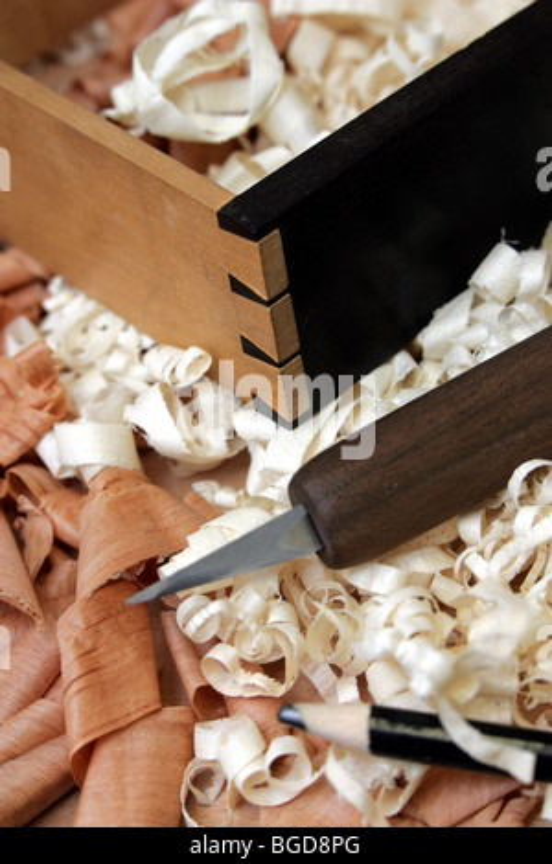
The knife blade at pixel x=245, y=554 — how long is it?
approximately 29 mm
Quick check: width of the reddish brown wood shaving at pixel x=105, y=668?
approximately 14 mm
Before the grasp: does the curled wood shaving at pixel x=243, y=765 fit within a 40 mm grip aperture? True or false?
true
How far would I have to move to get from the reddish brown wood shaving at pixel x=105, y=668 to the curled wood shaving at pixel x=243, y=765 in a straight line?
approximately 26 mm
